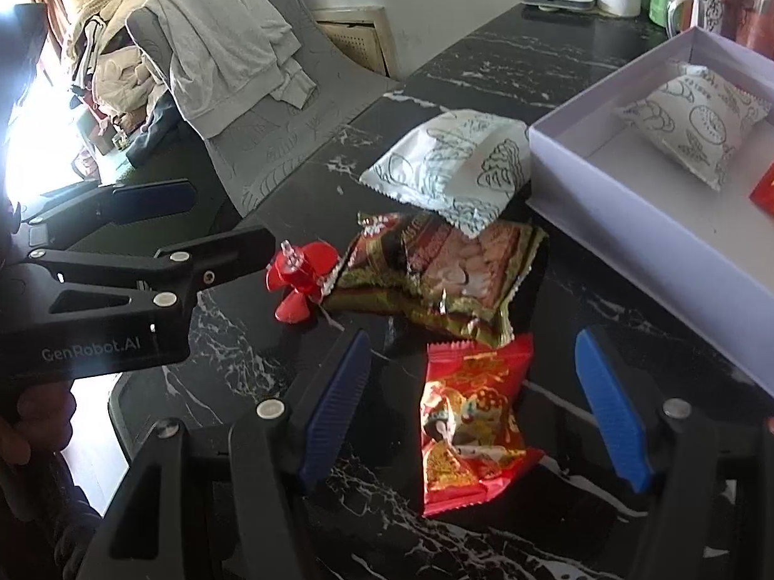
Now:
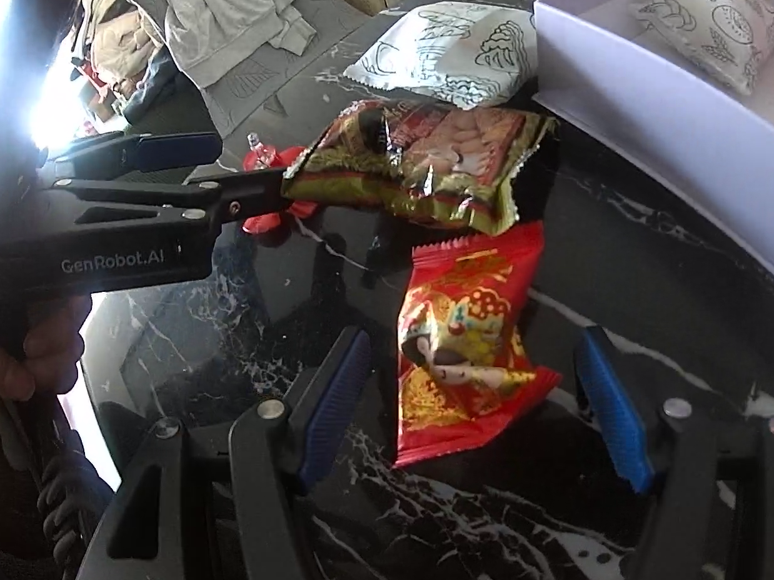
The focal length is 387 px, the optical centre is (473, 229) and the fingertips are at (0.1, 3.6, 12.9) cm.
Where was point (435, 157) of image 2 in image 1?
[447, 281]
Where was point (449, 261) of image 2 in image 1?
[458, 359]
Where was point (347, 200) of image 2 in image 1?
[374, 309]
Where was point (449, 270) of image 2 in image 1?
[459, 368]
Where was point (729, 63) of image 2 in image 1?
[702, 162]
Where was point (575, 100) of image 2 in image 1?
[563, 210]
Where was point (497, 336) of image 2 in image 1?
[497, 422]
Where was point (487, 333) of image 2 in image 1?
[490, 420]
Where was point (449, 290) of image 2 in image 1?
[461, 387]
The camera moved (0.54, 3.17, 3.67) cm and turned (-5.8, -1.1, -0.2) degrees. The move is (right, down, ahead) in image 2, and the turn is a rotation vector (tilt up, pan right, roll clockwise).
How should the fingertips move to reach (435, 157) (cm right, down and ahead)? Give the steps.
Match in image 1: (447, 281)
Lens distortion: small
With the camera's turn undone = (447, 281) rotated by (5.8, 1.1, 0.2) degrees = (455, 241)
Parallax in y = 241 - 157 = 84 px
Pixels from centre = 241 - 229 = 12 px
Depth = (focal length · move down - pixels from centre · move ahead) / parallax = (387 · 3.17 - 12 · 3.67) / 84 = (1226.79 - 44.04) / 84 = 1182.75 / 84 = 14.1 cm
Right of the camera = (x - centre x) · depth / focal length = (435 - 473) · 14.1 / 387 = -1.4 cm
Down from the camera = (y - centre y) · depth / focal length = (157 - 229) · 14.1 / 387 = -2.6 cm
From the fingertips = (right, down, depth) - fingertips = (-1.4, -2.6, 14.1) - (0.1, 3.6, 12.9) = (-1.5, -6.2, 1.2) cm
If I closed now, would that point be between the fingertips? no
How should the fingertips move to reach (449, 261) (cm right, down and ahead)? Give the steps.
Match in image 1: (458, 359)
Lens distortion: too large to triangulate
Depth ≈ 13.7 cm
Right of the camera = (x - centre x) · depth / focal length = (449 - 473) · 13.7 / 387 = -0.8 cm
Down from the camera = (y - centre y) · depth / focal length = (261 - 229) · 13.7 / 387 = 1.1 cm
From the fingertips = (right, down, depth) - fingertips = (-0.8, 1.1, 13.7) - (0.1, 3.6, 12.9) = (-0.9, -2.5, 0.8) cm
If I closed now, would that point be between the fingertips? no
